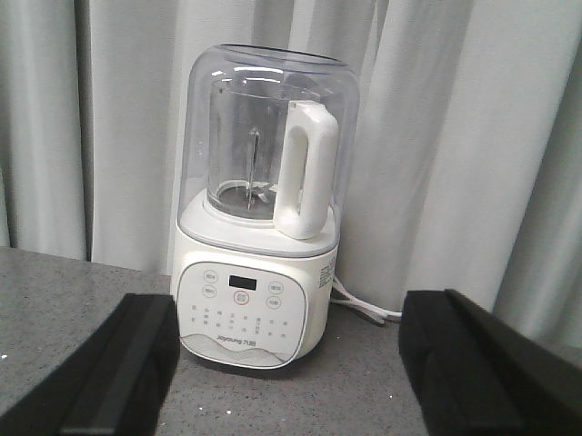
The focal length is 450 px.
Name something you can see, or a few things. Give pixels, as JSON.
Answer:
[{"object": "clear jug", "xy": [258, 218]}]

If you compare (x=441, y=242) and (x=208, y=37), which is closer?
(x=208, y=37)

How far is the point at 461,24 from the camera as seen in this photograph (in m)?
0.58

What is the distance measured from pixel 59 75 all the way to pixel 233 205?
1.049ft

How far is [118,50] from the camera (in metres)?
0.61

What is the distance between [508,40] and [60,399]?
63.9 cm

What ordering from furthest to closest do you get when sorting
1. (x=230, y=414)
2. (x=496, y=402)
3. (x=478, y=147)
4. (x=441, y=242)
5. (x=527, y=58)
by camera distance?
(x=441, y=242) > (x=478, y=147) > (x=527, y=58) > (x=230, y=414) > (x=496, y=402)

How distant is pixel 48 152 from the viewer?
672mm

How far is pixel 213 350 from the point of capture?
52.5cm

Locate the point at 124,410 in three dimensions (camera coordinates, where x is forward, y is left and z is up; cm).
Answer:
(7.1, 2.6, -3.2)

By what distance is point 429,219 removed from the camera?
2.166 ft

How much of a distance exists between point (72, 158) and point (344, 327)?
47.4cm

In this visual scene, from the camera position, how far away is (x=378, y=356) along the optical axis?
0.60 meters

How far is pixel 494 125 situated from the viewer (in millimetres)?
607

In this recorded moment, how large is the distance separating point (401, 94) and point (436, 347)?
0.55 metres

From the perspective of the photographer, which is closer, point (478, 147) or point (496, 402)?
point (496, 402)

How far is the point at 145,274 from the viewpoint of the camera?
0.72 meters

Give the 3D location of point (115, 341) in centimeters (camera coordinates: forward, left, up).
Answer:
(8.8, 3.4, -2.7)
